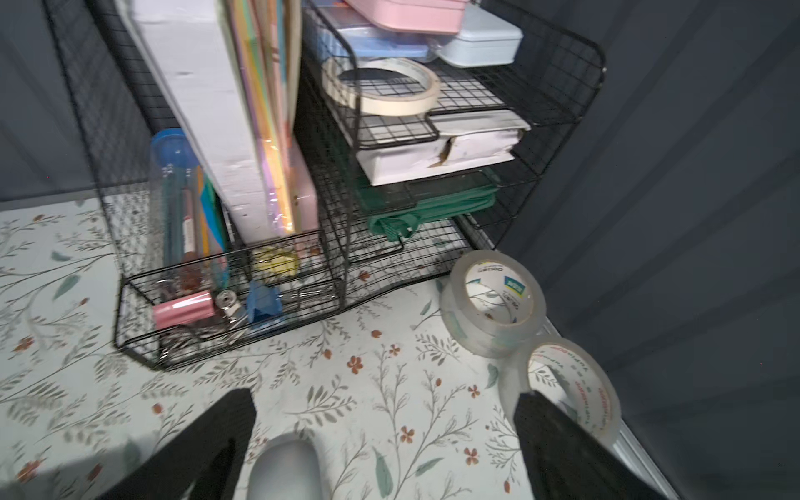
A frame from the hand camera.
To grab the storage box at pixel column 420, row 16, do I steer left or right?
Right, that's it.
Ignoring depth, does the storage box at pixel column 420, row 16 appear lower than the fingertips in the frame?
No.
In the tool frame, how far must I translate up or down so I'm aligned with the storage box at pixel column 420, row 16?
You'd move 14 cm up.
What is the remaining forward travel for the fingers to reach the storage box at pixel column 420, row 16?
21 cm forward.
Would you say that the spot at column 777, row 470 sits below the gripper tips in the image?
Yes.
